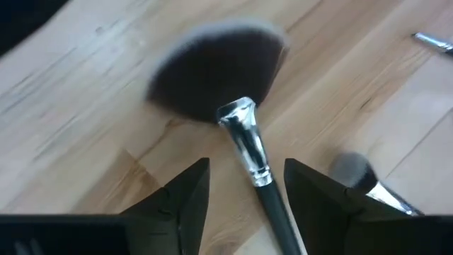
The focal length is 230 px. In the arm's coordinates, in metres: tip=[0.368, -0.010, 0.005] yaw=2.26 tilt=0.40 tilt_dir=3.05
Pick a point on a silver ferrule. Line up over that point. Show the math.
Silver ferrule: at (236, 119)
Spot straight below the gripper: (248, 169)
Gap right in the image ≈ -0.007 m
Gap up in the image ≈ 0.024 m
Image right, in the arm's axes = (cos(yaw), sin(yaw)) = (cos(2.26), sin(2.26)) = (-0.636, 0.772)
Image up, in the arm's axes = (-sin(yaw), cos(yaw)) = (-0.772, -0.636)
Move = gap right × image right + gap up × image up = -0.007 × (-0.636, 0.772) + 0.024 × (-0.772, -0.636) = (-0.014, -0.021) m
Goal = tip + move = (0.368, -0.010) + (-0.014, -0.021) = (0.354, -0.031) m
Length of the move = √((-0.014)² + (-0.021)²) = 0.025 m
Already lined up (within 0.02 m)? 0.025 ≥ 0.02, so no
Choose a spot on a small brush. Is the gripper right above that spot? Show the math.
Small brush: at (351, 172)
Spot straight below the gripper: (248, 169)
Gap right in the image ≈ 0.077 m
Gap up in the image ≈ -0.010 m
Image right, in the arm's axes = (cos(yaw), sin(yaw)) = (cos(2.26), sin(2.26)) = (-0.636, 0.772)
Image up, in the arm's axes = (-sin(yaw), cos(yaw)) = (-0.772, -0.636)
Move = gap right × image right + gap up × image up = 0.077 × (-0.636, 0.772) + (-0.010) × (-0.772, -0.636) = (-0.041, 0.066) m
Goal = tip + move = (0.368, -0.010) + (-0.041, 0.066) = (0.327, 0.056) m
Length of the move = √((-0.041)² + 0.066²) = 0.078 m
Lined up (within 0.02 m)? 0.078 ≥ 0.02, so no
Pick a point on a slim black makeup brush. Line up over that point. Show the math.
Slim black makeup brush: at (213, 78)
Spot straight below the gripper: (248, 169)
Gap right in the image ≈ -0.016 m
Gap up in the image ≈ 0.043 m
Image right, in the arm's axes = (cos(yaw), sin(yaw)) = (cos(2.26), sin(2.26)) = (-0.636, 0.772)
Image up, in the arm's axes = (-sin(yaw), cos(yaw)) = (-0.772, -0.636)
Move = gap right × image right + gap up × image up = -0.016 × (-0.636, 0.772) + 0.043 × (-0.772, -0.636) = (-0.023, -0.040) m
Goal = tip + move = (0.368, -0.010) + (-0.023, -0.040) = (0.345, -0.050) m
Length of the move = √((-0.023)² + (-0.040)²) = 0.046 m
Already lined up (within 0.02 m)? 0.046 ≥ 0.02, so no
